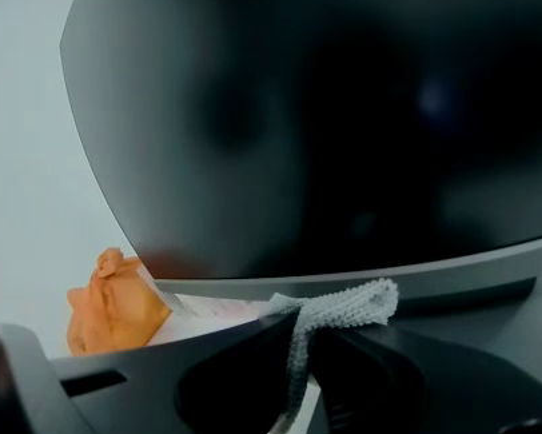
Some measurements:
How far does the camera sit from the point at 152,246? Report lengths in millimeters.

171 mm

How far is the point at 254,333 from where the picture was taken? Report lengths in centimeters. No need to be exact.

8 cm

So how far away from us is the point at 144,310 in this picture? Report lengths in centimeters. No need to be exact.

35 cm

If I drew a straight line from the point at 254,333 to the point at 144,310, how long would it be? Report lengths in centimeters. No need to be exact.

39 cm

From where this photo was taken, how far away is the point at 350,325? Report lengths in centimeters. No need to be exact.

8 cm

